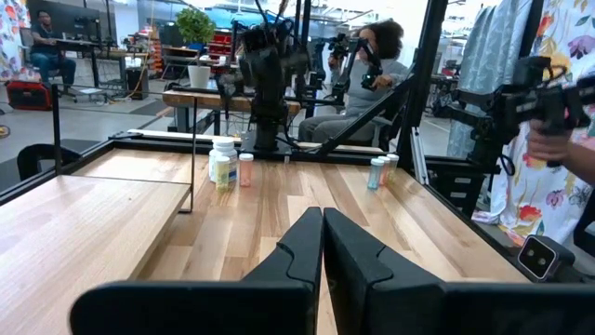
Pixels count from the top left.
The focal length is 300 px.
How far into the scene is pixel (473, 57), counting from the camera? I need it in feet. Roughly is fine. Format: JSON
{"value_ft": 9}
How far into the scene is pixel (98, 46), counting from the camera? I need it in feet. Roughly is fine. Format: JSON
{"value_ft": 13}
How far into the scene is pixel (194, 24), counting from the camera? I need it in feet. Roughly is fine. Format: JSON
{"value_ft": 6}
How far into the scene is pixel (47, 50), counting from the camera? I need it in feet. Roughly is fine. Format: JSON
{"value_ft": 12}
